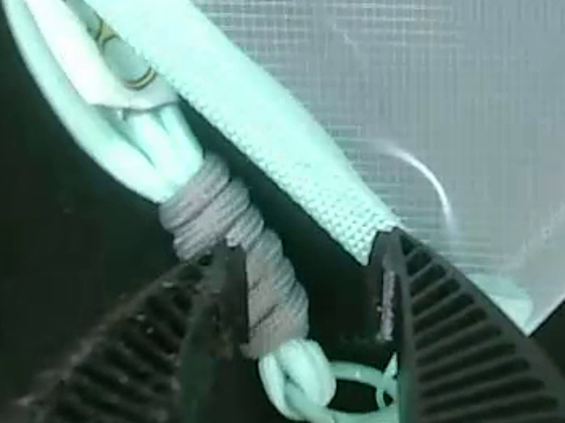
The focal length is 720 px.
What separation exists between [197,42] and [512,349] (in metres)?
0.07

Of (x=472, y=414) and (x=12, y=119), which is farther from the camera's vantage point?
(x=12, y=119)

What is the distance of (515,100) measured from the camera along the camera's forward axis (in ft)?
0.50

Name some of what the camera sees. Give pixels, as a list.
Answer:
- grey-wrapped pull cord [258,274]
- mint zip [279,166]
- small mint ring [351,398]

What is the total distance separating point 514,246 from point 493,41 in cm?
4.5

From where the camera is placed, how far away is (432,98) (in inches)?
5.92

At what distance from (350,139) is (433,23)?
0.097ft

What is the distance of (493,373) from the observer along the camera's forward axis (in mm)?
96

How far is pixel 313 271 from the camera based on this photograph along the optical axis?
0.16 meters

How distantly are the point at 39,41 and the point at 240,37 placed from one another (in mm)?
38

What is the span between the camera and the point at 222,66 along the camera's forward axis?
129mm

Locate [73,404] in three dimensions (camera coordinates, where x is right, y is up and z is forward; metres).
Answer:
(-0.026, -0.024, 0.095)

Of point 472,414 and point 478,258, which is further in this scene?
point 478,258

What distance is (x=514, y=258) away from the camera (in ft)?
0.52

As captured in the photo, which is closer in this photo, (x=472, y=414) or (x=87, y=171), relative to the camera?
(x=472, y=414)

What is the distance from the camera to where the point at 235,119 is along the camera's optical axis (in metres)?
0.13

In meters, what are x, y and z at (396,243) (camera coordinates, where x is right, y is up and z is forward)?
(0.020, -0.006, 0.126)

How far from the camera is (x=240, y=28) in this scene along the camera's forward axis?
0.14 m
